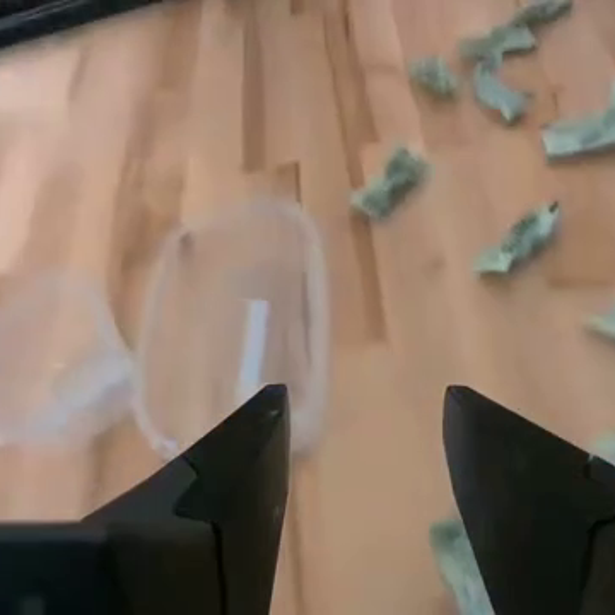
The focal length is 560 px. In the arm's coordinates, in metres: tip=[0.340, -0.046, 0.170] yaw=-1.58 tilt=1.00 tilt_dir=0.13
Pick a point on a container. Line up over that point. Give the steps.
Container: at (231, 325)
Where the gripper would land: (419, 577)
Gap right in the image ≈ -0.097 m
Gap up in the image ≈ 0.142 m
Image right, in the arm's axes = (cos(yaw), sin(yaw)) = (cos(-1.58), sin(-1.58)) = (-0.009, -1.000)
Image up, in the arm's axes = (-sin(yaw), cos(yaw)) = (1.000, -0.009)
Move = gap right × image right + gap up × image up = -0.097 × (-0.009, -1.000) + 0.142 × (1.000, -0.009) = (0.143, 0.096) m
Target = tip + move = (0.340, -0.046) + (0.143, 0.096) = (0.483, 0.050) m
Distance to move = √(0.143² + 0.096²) = 0.172 m
Lined up to begin with (within 0.02 m)? 0.172 ≥ 0.02, so no
